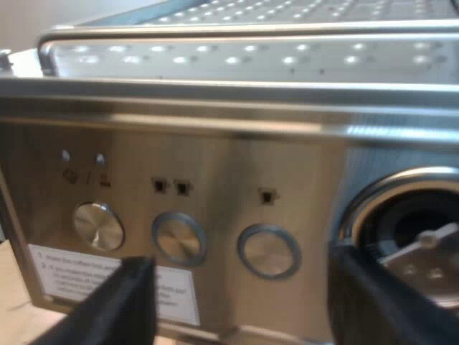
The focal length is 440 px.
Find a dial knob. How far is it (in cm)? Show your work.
Location: (98, 225)
Endpoints: (80, 205), (117, 248)
Apparent size = √((117 − 80)² + (248 − 205)²) = 57 px
Real size ≈ 1.9 cm
Distance = focal length × real size / apparent size = 440 × 1.9 / 57 = 14.7 cm
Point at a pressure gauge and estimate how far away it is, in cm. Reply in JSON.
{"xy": [412, 230], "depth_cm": 11.6}
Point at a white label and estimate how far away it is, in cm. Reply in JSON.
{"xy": [70, 274], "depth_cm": 16.6}
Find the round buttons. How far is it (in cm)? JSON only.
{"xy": [179, 237], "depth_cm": 13.9}
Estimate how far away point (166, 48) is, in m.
0.150
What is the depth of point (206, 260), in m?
0.140
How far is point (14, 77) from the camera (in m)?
0.134
